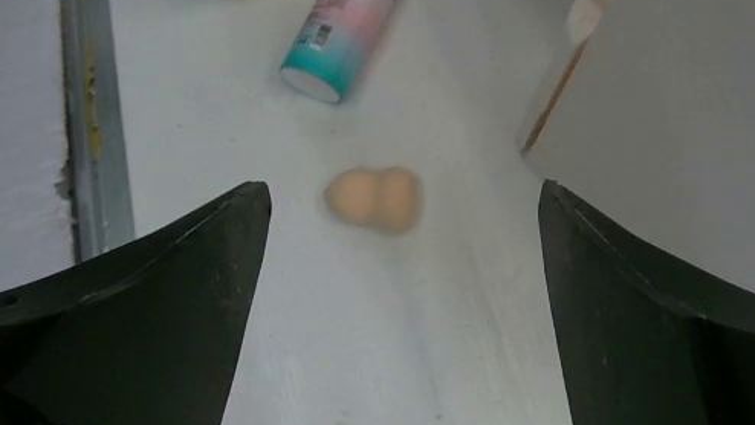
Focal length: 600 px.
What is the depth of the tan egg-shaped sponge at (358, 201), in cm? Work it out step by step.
Real span ≈ 5.6 cm
Endpoints: (326, 201), (419, 201)
Apparent span = 419 - 326 = 93 px
Depth = focal length * real span / apparent span = 600 * 5.6 / 93 = 36.1 cm
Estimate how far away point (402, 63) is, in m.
0.41
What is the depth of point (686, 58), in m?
0.19
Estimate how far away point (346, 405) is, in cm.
33.9
